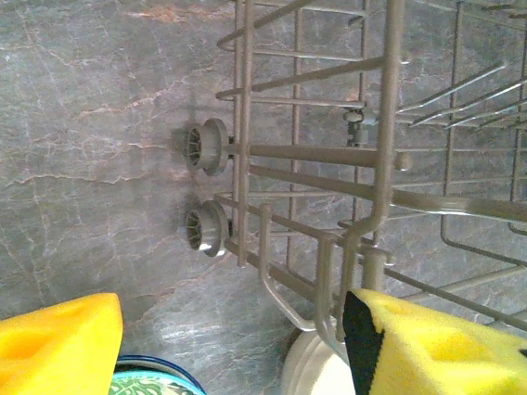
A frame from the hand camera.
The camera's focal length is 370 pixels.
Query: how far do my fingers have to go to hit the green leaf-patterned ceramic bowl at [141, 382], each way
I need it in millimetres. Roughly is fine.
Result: 42mm left / 92mm down / 42mm forward
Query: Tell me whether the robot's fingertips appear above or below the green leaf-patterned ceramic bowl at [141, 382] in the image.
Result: above
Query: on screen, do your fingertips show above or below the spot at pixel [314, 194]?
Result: below
